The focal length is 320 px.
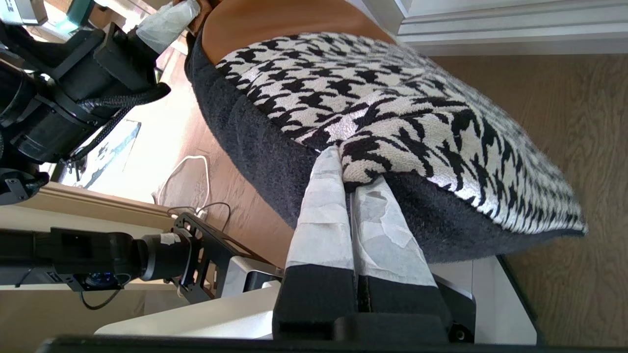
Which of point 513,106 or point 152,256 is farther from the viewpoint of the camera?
point 513,106

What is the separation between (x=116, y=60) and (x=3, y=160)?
15.9cm

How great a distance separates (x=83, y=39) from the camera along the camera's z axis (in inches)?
10.31

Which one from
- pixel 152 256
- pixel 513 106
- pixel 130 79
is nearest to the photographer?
pixel 130 79

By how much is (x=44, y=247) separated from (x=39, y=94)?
279 millimetres

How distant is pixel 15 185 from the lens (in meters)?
0.312

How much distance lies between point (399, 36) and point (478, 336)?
0.818 metres

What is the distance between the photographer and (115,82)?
27.4cm

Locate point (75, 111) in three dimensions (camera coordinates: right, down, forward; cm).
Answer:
(-22.2, -6.1, 28.6)

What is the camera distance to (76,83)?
275mm

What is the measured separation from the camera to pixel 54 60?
0.270 m

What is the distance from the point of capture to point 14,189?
31.4 cm

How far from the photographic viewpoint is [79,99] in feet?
0.924

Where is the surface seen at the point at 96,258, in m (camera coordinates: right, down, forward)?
(-0.346, 0.129, 0.491)

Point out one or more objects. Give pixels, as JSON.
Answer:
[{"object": "cushion", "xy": [392, 107]}]

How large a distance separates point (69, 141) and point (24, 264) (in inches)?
9.58

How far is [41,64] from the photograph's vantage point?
0.267 metres
